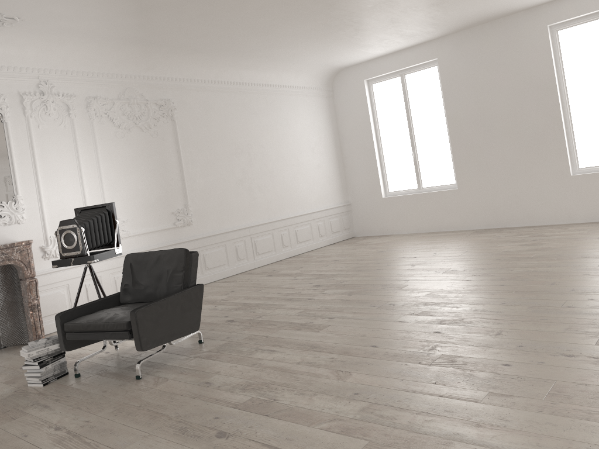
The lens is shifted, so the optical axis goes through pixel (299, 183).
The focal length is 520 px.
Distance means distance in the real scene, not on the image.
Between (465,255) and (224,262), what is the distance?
3.97 meters

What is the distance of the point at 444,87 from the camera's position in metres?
10.2

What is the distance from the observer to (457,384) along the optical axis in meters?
3.25

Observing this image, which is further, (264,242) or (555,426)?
(264,242)

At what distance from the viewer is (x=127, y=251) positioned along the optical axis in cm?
757

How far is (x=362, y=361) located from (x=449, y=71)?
7531mm

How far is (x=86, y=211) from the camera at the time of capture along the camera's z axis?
226 inches

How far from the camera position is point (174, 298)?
184 inches

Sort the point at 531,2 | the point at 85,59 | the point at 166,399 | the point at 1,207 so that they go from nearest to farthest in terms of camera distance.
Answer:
the point at 166,399 → the point at 1,207 → the point at 85,59 → the point at 531,2

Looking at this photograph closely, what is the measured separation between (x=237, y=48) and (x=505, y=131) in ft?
16.7

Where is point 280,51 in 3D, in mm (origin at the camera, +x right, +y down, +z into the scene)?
(-343, -2372, 9330)

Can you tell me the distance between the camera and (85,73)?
739 centimetres

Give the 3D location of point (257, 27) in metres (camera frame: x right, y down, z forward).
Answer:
(-0.64, -2.33, 7.75)

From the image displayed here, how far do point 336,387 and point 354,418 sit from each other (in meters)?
0.49

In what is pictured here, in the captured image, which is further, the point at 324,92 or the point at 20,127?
the point at 324,92

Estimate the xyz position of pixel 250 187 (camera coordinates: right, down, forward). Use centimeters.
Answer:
(-92, 8, 961)

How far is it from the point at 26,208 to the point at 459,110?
765 centimetres

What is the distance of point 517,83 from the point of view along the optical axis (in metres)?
9.32

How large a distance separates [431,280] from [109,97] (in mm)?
5237

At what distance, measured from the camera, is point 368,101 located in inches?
449

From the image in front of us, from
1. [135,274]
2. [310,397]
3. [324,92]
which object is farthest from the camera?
[324,92]

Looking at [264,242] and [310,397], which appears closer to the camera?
[310,397]

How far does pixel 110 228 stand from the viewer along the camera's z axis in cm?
568
